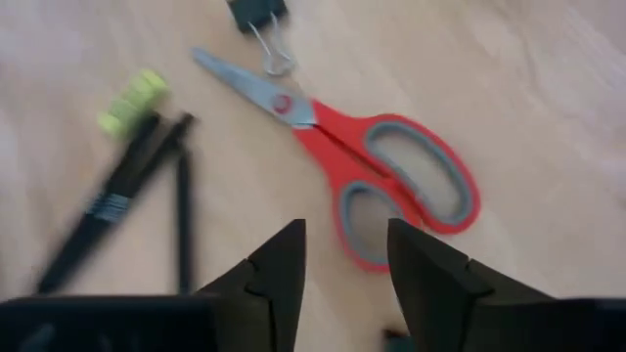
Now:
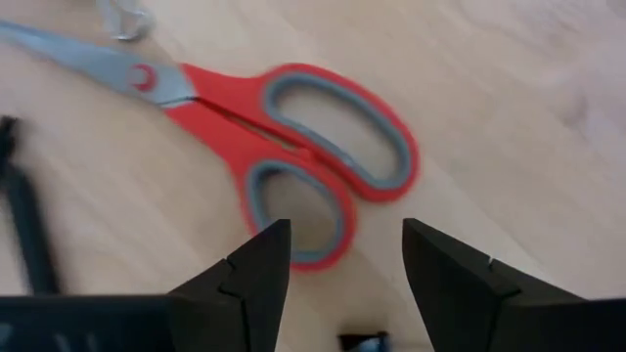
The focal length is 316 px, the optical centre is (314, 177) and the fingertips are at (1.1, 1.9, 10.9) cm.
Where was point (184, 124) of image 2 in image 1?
[304, 143]
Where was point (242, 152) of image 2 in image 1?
[342, 171]
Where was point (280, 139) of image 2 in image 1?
[372, 168]
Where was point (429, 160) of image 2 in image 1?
[488, 210]
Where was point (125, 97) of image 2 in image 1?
[267, 115]
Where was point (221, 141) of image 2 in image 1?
[328, 160]
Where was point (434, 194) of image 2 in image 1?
[487, 236]
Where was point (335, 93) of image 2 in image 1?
[420, 141]
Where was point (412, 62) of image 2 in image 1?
[490, 129]
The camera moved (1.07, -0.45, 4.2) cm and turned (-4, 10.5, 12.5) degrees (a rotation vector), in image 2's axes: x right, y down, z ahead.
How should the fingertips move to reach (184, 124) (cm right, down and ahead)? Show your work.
In image 1: (304, 143)
Lens distortion: small
Corrected for the turn = (304, 143) rotated by (4, -10.5, -12.5) degrees = (235, 129)
Parallax in x = 235 - 184 = 51 px
Pixels from centre = 235 - 314 = -79 px
Depth = (focal length × move right - pixels from centre × move ahead) / parallax = (316 × 1.07 - (-79) × 4.2) / 51 = (338.12 - (-331.8)) / 51 = 669.92 / 51 = 13.1 cm
Right of the camera = (x - centre x) × depth / focal length = (184 - 314) × 13.1 / 316 = -5.4 cm
Down from the camera = (y - centre y) × depth / focal length = (124 - 177) × 13.1 / 316 = -2.2 cm
From the fingertips = (right, down, depth) - fingertips = (-5.4, -2.2, 13.1) - (1.1, 1.9, 10.9) = (-6.5, -4.1, 2.2) cm
Between the fingers? no
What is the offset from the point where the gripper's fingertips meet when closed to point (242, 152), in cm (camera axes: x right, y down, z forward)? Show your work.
In image 1: (342, 171)
Lens distortion: small
Corrected for the turn = (342, 171) rotated by (4, -10.5, -12.5) degrees = (280, 149)
Parallax in x = 280 - 242 = 38 px
Pixels from centre = 280 - 314 = -34 px
Depth = (focal length × move right - pixels from centre × move ahead) / parallax = (316 × 1.07 - (-34) × 4.2) / 38 = (338.12 - (-142.8)) / 38 = 480.92 / 38 = 12.7 cm
Right of the camera = (x - centre x) × depth / focal length = (242 - 314) × 12.7 / 316 = -2.9 cm
Down from the camera = (y - centre y) × depth / focal length = (152 - 177) × 12.7 / 316 = -1.0 cm
From the fingertips = (right, down, depth) - fingertips = (-2.9, -1.0, 12.7) - (1.1, 1.9, 10.9) = (-4.0, -2.9, 1.8) cm
Between the fingers? no
